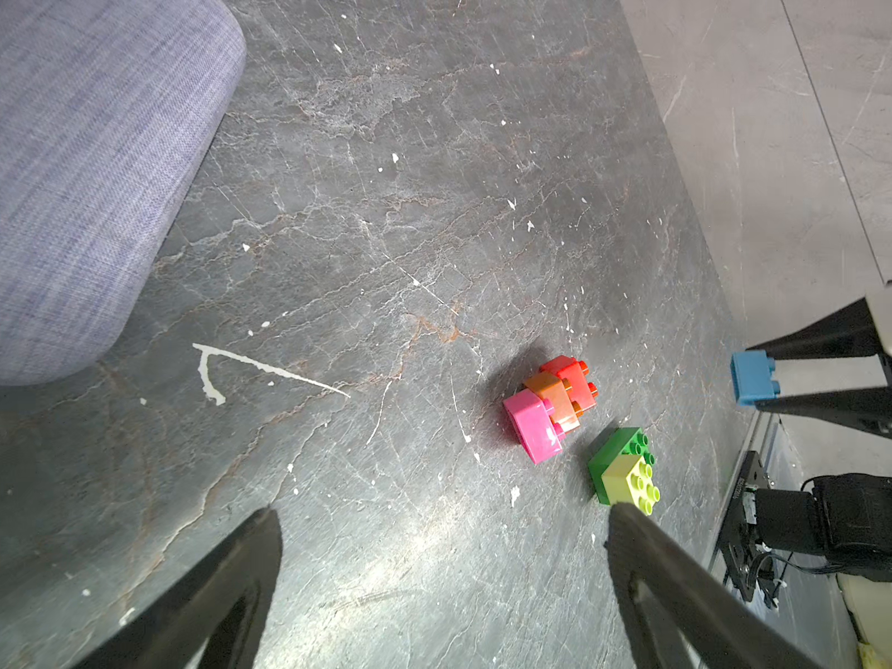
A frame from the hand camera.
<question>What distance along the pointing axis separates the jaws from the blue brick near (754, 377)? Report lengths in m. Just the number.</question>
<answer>0.157</answer>
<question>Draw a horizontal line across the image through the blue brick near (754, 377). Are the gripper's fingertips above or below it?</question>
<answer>below</answer>
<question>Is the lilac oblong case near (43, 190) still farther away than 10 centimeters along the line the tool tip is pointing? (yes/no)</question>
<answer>no</answer>
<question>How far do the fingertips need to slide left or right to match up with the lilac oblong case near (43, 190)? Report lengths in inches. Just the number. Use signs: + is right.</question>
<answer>-4.4</answer>
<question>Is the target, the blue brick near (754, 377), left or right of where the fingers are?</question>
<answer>right</answer>
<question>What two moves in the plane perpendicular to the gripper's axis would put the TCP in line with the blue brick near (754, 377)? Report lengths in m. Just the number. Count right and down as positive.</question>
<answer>0.220, 0.067</answer>
